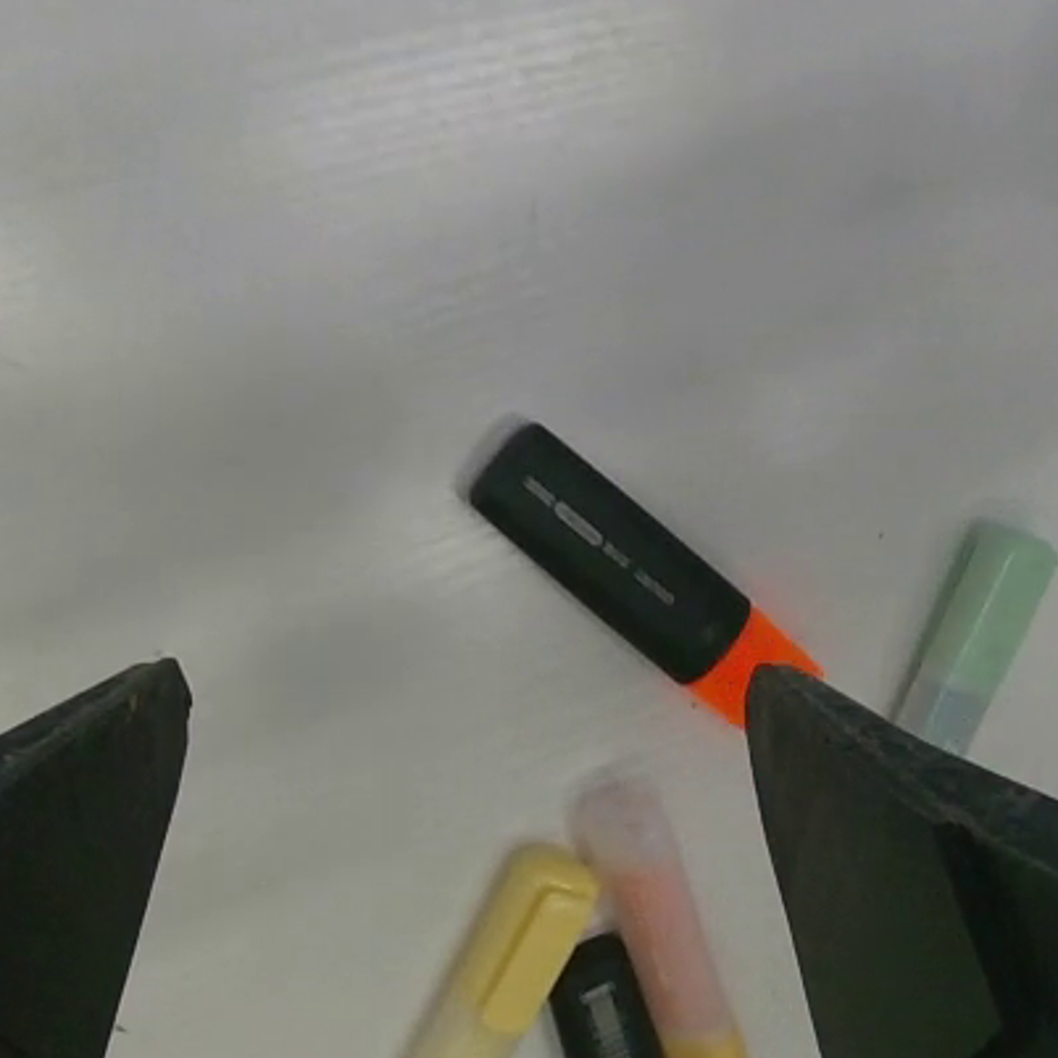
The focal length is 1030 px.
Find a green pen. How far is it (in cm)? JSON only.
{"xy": [1004, 569], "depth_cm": 27.6}
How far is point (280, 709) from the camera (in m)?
0.23
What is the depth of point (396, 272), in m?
0.21
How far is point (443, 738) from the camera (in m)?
0.25
